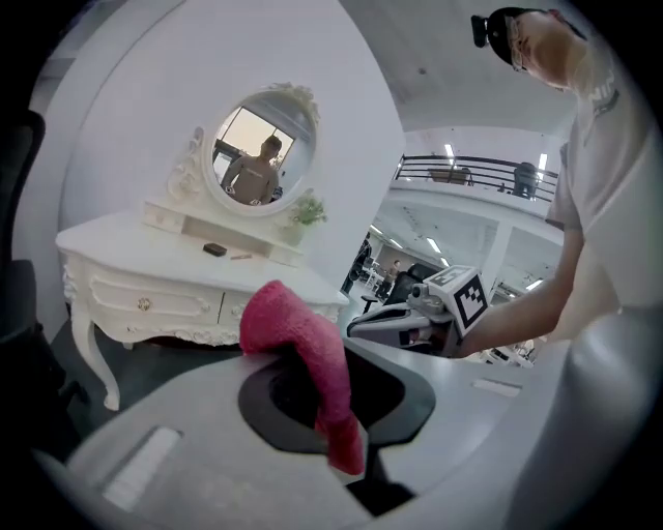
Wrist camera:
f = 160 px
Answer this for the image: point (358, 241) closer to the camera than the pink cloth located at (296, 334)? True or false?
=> false
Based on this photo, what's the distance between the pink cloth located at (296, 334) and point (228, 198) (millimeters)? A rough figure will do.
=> 774 millimetres
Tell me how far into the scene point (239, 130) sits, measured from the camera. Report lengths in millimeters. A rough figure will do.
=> 544 millimetres
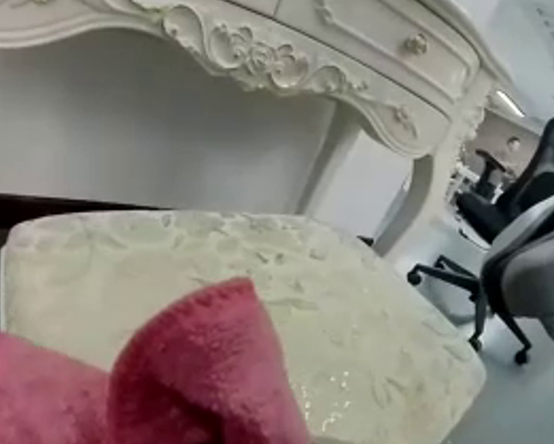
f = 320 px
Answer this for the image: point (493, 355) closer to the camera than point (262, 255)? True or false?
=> false
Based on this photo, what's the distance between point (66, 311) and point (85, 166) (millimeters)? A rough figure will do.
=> 775 millimetres
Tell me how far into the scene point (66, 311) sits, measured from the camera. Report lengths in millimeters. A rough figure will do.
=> 135 millimetres
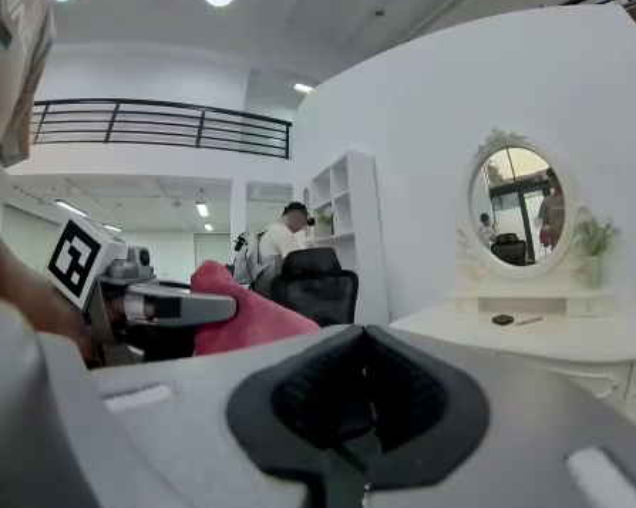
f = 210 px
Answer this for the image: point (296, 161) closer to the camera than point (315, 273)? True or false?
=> false
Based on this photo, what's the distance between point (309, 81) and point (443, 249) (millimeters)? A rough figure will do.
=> 4428 millimetres
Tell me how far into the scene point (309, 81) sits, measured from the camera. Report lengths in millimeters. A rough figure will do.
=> 3633 millimetres
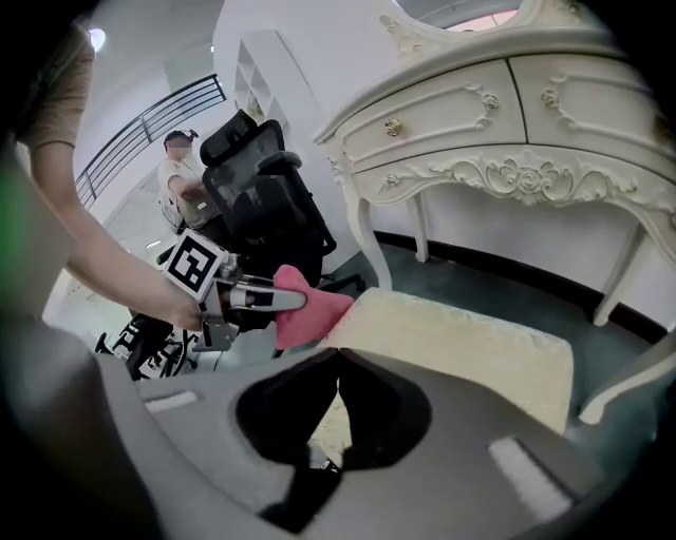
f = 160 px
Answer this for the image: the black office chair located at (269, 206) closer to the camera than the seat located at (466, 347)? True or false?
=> false
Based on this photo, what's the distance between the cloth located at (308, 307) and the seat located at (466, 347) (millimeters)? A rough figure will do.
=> 223 millimetres
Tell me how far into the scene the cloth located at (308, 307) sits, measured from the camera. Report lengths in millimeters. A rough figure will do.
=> 246 millimetres
